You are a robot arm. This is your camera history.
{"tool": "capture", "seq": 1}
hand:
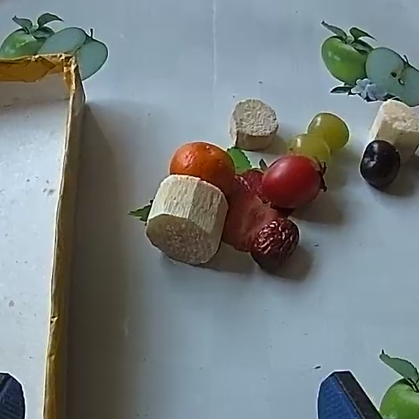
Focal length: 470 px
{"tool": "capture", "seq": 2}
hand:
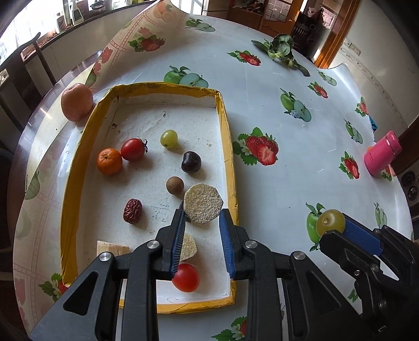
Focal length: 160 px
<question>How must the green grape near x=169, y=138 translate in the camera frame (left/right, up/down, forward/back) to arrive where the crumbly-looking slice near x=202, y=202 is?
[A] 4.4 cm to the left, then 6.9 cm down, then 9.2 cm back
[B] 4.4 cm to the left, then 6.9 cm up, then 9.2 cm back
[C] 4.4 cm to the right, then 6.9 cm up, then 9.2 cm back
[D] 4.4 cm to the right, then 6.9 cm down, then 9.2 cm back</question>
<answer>D</answer>
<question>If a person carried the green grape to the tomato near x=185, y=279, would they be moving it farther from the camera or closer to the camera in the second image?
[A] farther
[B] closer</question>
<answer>B</answer>
